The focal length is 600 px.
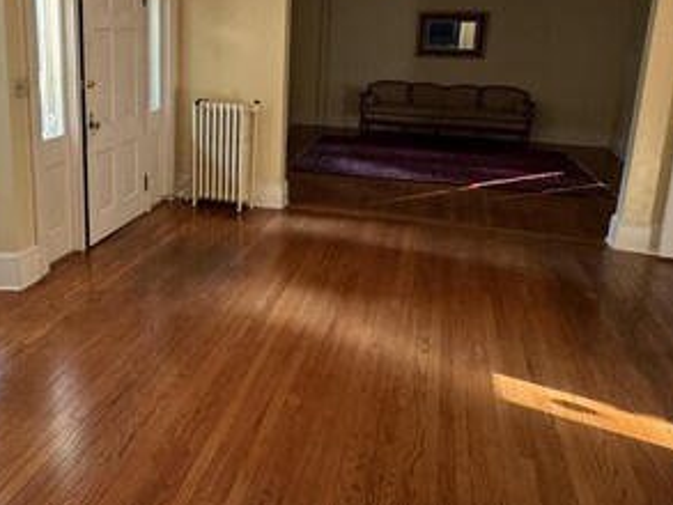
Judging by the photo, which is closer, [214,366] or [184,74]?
[214,366]

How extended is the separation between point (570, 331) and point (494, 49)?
598 cm

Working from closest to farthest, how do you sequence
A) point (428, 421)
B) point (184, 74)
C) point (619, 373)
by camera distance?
point (428, 421), point (619, 373), point (184, 74)

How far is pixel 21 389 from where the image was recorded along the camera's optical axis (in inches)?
99.6

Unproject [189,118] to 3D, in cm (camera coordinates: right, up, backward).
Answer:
(-134, 121, -513)

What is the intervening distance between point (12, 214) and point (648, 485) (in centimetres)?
314

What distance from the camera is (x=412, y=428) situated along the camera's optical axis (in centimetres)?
264

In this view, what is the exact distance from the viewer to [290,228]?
189 inches

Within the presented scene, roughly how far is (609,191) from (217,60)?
4.09m

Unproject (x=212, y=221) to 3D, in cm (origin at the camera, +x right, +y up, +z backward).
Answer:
(-104, 27, -484)

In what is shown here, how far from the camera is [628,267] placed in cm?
457

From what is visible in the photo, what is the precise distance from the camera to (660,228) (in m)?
4.76

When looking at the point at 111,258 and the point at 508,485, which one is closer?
the point at 508,485

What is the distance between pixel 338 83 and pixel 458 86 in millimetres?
1686

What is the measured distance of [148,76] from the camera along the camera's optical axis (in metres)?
4.56

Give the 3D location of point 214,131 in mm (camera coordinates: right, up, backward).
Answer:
(-1062, 1040, -4947)

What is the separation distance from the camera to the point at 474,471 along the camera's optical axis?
245cm

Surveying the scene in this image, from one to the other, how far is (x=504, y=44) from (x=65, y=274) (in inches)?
274

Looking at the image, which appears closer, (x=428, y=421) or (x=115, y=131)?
(x=428, y=421)

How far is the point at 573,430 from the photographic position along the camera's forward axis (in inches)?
108

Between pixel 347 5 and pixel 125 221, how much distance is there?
218 inches

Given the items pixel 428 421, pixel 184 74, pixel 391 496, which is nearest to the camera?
pixel 391 496

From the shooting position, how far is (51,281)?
3.50 meters
